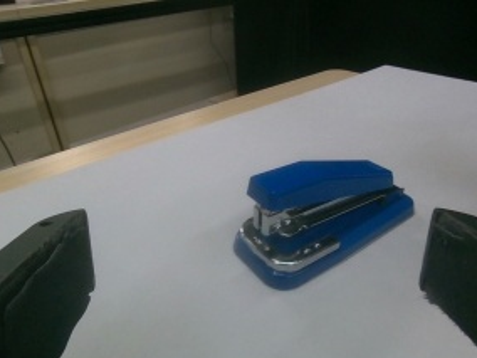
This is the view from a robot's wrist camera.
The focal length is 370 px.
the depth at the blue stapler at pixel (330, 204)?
around 24.0cm
